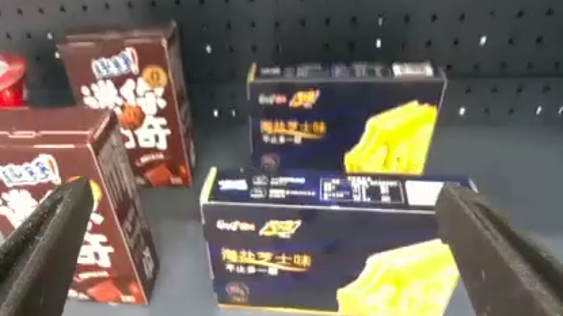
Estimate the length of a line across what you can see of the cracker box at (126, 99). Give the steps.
Actual size ≈ 14.3 cm
Edge pixels: (115, 28), (140, 184)
Size in pixels = √((140 - 115)² + (184 - 28)²) = 158 px
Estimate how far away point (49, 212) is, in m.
0.107
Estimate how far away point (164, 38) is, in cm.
33.2
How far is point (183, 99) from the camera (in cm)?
39.1
